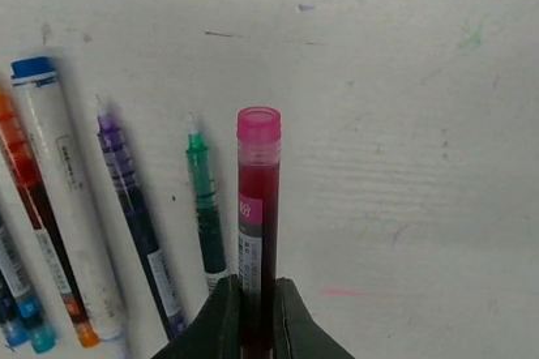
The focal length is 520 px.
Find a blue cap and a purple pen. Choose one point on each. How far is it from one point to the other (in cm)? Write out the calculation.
Blue cap: at (34, 67), depth ~ 17.7 cm
Purple pen: at (112, 140), depth ~ 19.0 cm
Gap across the image ~ 3.4 cm
Depth gap = 19.0 - 17.7 = 1.3 cm
Distance = sqrt(gap across the image**2 + depth gap**2) = sqrt(3.4**2 + 1.3**2) = 3.6 cm
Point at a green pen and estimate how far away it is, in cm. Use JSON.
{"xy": [212, 240], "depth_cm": 20.6}
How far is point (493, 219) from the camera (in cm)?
20.9
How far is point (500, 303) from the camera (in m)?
0.223
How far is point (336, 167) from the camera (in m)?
0.202
